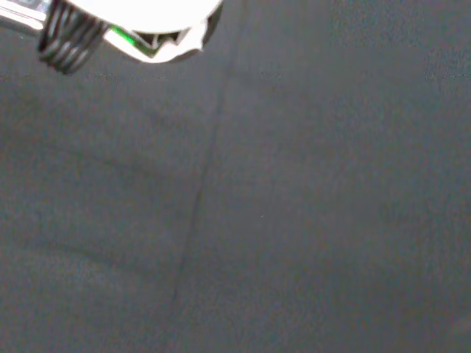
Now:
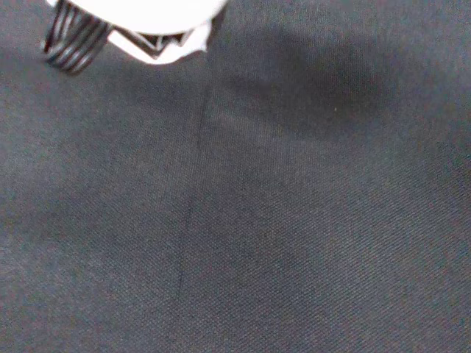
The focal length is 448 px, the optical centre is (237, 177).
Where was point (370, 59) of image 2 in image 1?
[283, 189]
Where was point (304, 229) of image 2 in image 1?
[236, 276]
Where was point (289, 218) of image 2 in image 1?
[230, 270]
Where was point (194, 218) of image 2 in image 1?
[184, 263]
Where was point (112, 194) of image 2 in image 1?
[144, 245]
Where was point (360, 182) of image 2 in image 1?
[267, 255]
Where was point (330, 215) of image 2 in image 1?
[250, 271]
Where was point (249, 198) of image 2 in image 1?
[212, 256]
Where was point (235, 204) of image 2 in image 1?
[205, 259]
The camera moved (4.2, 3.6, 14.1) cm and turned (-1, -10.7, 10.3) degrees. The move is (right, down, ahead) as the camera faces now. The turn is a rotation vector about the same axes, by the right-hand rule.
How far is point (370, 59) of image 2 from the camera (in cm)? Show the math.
In image 1: (283, 189)
Lens distortion: small
Corrected for the turn = (283, 189) rotated by (1, 10.7, -10.3) degrees = (371, 165)
Disparity in y = 165 - 59 = 106 px
Pixels from centre = 165 - 177 = -12 px
Depth = (focal length * move down - pixels from centre * move ahead) / disparity = (448 * 3.6 - (-12) * 14.1) / 106 = (1612.8 - (-169.2)) / 106 = 1782 / 106 = 16.8 cm
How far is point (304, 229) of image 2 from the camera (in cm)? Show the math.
In image 1: (236, 276)
Lens distortion: small
Corrected for the turn = (236, 276) rotated by (1, 10.7, -10.3) degrees = (338, 261)
Disparity in x = 338 - 304 = 34 px
Pixels from centre = 338 - 237 = 101 px
Depth = (focal length * move right - pixels from centre * move ahead) / disparity = (448 * 4.2 - 101 * 14.1) / 34 = (1881.6 - 1424.1) / 34 = 457.5 / 34 = 13.5 cm
